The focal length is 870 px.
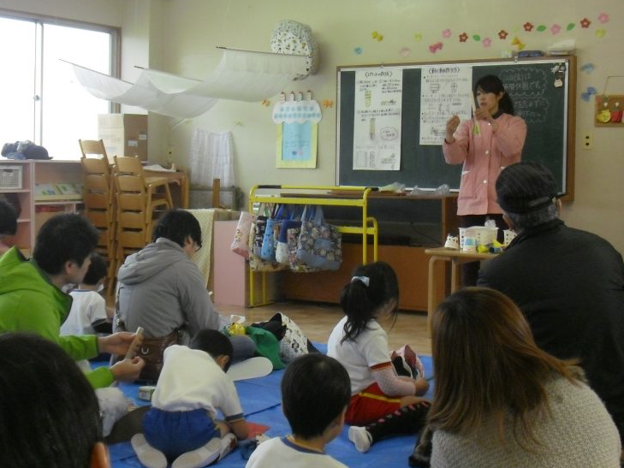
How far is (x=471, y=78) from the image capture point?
262 inches

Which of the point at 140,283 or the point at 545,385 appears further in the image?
the point at 140,283

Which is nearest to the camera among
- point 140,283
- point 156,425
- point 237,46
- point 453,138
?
point 156,425

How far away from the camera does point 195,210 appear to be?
25.1ft

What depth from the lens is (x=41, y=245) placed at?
297cm

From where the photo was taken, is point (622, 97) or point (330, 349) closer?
point (330, 349)

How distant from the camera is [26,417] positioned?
758mm

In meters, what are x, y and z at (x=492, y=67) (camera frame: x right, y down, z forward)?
(1.38, -1.27, 6.54)

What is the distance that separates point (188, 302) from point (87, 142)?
411 cm

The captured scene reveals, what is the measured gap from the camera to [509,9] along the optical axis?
21.3 feet

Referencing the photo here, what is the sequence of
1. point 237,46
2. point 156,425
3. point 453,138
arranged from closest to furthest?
point 156,425
point 453,138
point 237,46

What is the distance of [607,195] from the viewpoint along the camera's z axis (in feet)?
20.3

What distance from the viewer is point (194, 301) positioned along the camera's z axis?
4.17 meters

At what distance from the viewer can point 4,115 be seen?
7.87 m

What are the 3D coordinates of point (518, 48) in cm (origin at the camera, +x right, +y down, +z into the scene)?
(156, -140, 646)

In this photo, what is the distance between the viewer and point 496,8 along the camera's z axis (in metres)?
6.57

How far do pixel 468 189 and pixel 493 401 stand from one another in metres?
4.38

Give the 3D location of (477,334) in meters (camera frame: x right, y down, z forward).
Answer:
(0.28, 0.17, 1.47)

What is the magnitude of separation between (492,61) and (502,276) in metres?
4.12

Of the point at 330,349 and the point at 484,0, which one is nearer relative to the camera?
the point at 330,349

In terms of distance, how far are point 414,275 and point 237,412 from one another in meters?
3.37

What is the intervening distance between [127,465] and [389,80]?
4503 mm

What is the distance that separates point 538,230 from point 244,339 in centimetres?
238
